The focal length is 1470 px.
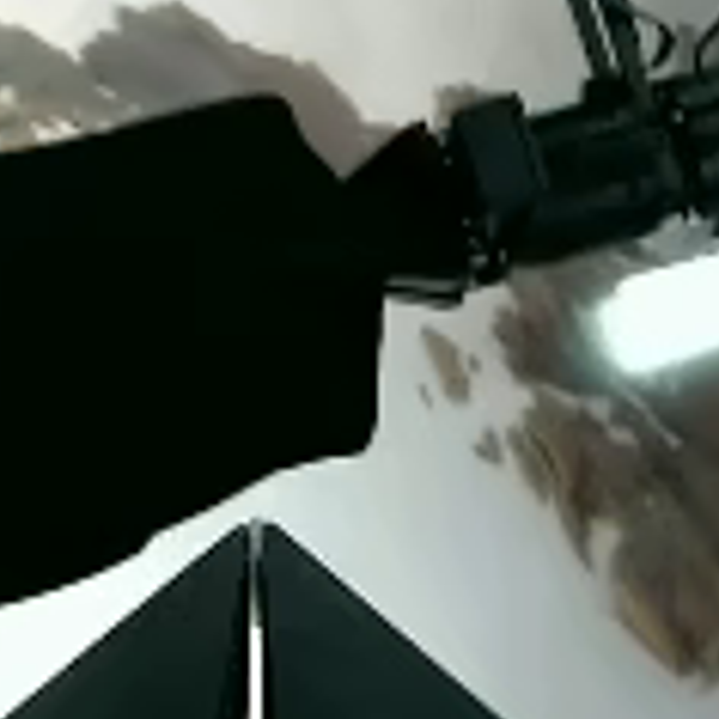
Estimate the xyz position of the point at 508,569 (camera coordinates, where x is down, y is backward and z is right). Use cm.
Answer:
(8.7, -61.4, 6.2)

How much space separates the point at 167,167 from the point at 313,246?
0.058 meters

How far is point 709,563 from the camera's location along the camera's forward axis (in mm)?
670

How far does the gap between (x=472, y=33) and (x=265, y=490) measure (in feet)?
0.846

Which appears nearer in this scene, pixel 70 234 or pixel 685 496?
pixel 70 234

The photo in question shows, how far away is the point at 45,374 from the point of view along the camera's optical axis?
46.2 cm

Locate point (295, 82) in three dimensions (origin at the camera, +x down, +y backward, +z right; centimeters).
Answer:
(-12.0, -63.3, -2.8)

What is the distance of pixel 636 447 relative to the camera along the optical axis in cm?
67.0

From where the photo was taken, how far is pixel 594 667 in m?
0.621

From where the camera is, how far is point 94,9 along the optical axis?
1.953 ft

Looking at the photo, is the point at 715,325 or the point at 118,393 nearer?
the point at 118,393

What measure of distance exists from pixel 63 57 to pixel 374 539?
0.229 m

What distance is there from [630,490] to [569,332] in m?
0.076

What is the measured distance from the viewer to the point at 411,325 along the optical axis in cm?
62.7

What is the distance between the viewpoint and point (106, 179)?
494 mm

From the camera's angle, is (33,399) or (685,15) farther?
(685,15)

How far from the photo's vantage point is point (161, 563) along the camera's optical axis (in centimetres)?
52.8

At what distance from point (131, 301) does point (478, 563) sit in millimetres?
205

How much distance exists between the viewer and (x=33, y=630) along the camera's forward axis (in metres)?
0.497

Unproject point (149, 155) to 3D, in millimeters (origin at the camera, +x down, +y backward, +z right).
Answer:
(-71, -506, -73)

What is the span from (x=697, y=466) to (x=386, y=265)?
0.247m
